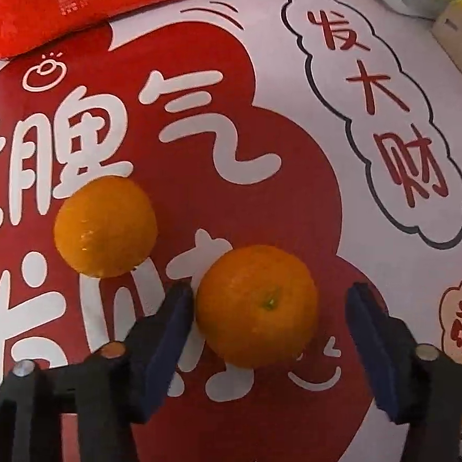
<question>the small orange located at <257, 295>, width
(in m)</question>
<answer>0.042 metres</answer>
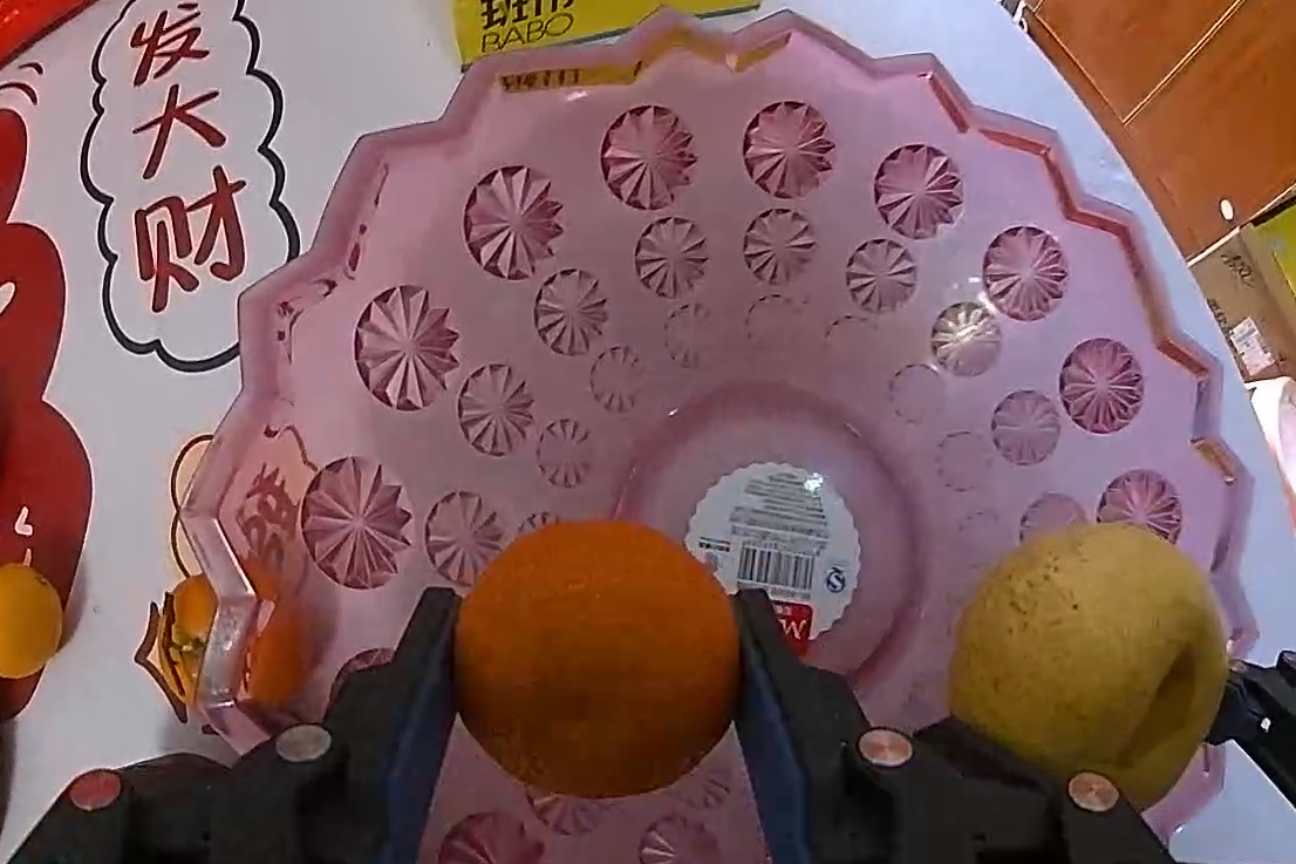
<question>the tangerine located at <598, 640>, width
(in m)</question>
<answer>0.041 metres</answer>
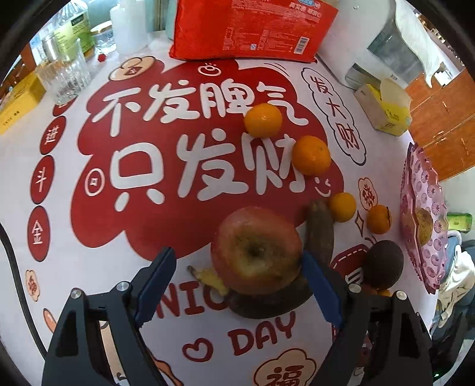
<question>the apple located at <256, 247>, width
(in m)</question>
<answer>0.060 metres</answer>
